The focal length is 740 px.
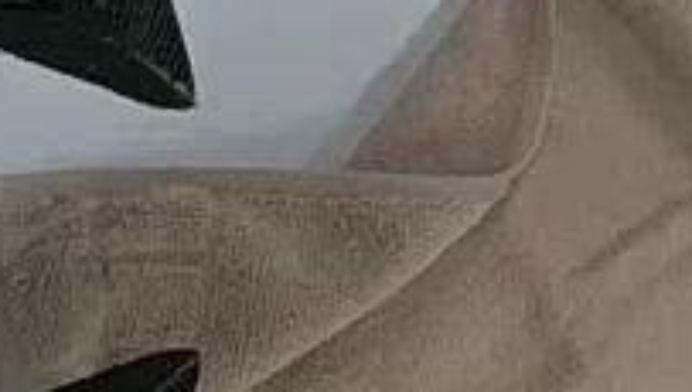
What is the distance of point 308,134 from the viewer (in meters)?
0.264

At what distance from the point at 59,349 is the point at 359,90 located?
0.129 m

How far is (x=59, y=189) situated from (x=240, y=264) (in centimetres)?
5.5

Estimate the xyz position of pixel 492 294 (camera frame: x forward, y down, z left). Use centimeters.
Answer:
(26.6, 3.6, -5.4)

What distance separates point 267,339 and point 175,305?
0.093ft

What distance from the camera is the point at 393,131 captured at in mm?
267

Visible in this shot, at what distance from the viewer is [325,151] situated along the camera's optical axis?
265mm

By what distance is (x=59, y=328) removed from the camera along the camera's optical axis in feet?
0.717

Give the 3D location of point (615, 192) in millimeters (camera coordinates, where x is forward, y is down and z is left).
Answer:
(288, -2, -109)

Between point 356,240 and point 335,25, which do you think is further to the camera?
point 335,25

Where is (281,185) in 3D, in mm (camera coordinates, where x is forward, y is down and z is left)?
(237, -3, 19)

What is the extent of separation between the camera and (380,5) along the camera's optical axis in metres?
0.280

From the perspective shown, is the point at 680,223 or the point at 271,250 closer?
the point at 271,250

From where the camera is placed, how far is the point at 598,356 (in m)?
0.277

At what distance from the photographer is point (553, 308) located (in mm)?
273

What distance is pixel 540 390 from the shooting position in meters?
0.267

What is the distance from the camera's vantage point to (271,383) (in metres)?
0.240

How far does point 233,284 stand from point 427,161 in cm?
8.2

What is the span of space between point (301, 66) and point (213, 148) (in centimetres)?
4.3

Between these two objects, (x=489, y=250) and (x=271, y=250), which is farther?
(x=489, y=250)

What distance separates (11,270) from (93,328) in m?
0.027
